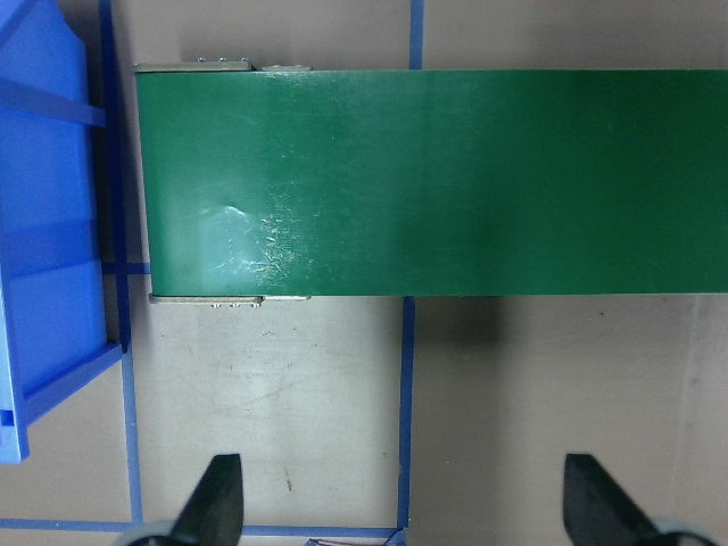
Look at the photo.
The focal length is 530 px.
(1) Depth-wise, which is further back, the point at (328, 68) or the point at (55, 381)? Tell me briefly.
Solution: The point at (328, 68) is farther.
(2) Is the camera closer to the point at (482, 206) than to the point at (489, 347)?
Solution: Yes
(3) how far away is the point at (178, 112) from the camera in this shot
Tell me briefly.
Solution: 34.9 cm from the camera.
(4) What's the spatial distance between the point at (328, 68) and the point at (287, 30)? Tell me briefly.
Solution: Around 4.2 cm, point to point.
